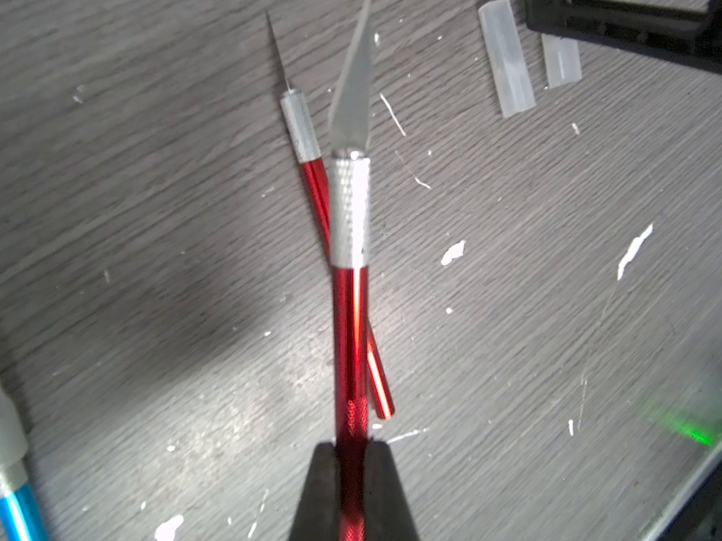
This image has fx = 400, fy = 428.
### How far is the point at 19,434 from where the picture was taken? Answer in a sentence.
The camera is 10.5cm from the point at 19,434.

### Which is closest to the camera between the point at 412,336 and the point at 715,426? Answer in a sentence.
The point at 412,336 is the nearer one.

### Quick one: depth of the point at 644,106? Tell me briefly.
Depth: 19.6cm.

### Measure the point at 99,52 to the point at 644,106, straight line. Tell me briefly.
Around 23.1cm, point to point.

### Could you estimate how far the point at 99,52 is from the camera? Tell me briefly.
Looks like 10.1cm.

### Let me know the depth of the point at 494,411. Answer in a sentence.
It's 18.5cm away.

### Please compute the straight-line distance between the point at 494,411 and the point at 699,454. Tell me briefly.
Somewhere around 17.7cm.

